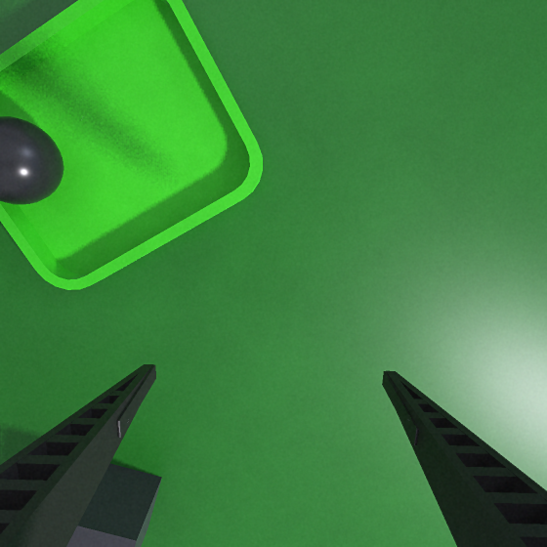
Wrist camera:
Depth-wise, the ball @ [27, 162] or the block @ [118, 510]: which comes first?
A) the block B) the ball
B

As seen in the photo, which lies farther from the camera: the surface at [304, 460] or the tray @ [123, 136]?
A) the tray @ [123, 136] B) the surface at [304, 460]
B

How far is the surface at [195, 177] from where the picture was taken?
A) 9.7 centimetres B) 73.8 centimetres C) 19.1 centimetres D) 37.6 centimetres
C

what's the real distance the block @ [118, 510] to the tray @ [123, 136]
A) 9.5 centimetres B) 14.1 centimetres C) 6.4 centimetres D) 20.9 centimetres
D

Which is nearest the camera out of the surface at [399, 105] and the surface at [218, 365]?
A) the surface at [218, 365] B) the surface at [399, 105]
B

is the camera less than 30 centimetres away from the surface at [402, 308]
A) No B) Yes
B

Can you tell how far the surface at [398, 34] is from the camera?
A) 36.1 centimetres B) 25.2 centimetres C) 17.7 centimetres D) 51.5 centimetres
C

